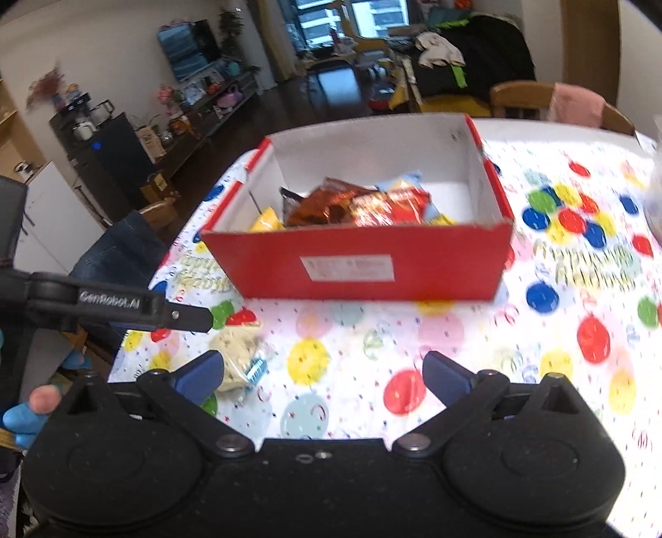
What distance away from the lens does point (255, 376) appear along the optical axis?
0.939ft

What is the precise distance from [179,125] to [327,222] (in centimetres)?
291.7

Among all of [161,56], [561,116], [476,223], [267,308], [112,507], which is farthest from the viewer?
[161,56]

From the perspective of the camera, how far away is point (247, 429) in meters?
0.258

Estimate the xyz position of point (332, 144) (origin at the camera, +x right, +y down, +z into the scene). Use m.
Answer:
(0.011, -0.191, 0.397)

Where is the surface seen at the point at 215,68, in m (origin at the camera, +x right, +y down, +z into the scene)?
(-1.437, -2.804, 3.149)

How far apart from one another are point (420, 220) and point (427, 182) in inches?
5.98

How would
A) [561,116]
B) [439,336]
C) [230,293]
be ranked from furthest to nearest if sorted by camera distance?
[561,116] > [230,293] > [439,336]

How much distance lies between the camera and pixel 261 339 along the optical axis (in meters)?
0.318

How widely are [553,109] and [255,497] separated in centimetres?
96.6

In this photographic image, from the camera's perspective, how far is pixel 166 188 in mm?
2106

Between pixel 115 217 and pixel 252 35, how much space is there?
3.374 metres

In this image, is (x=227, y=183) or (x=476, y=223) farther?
(x=227, y=183)

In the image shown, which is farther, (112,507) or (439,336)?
(439,336)

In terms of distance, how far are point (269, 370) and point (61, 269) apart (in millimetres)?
1880

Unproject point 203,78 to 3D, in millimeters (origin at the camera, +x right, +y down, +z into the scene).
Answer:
(-1498, -2517, 2977)

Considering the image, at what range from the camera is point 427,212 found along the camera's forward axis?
0.309 meters

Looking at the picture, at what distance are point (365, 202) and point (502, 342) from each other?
193 mm

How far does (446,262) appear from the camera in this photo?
0.242 metres

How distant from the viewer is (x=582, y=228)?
0.941ft

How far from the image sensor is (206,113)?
9.127 feet

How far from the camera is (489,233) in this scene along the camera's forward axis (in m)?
0.203

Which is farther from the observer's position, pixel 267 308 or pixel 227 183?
pixel 227 183
